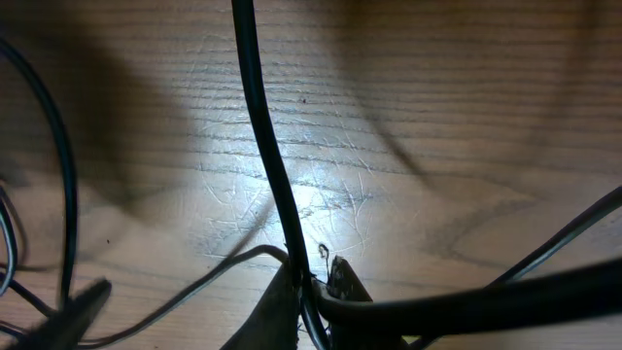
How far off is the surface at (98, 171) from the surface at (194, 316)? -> 0.122 m
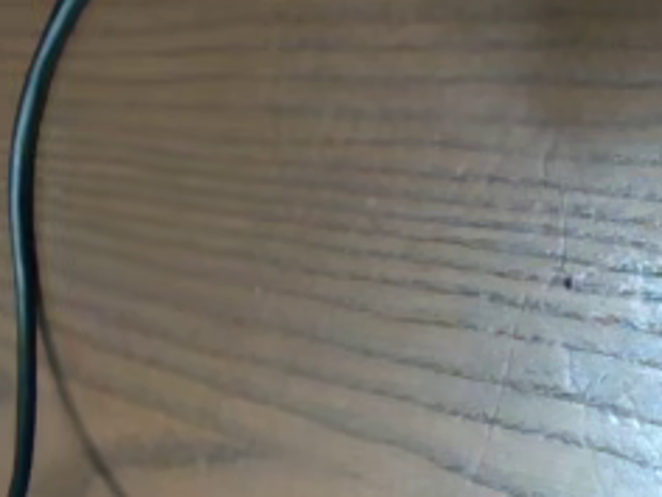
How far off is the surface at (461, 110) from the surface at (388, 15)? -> 0.019 m
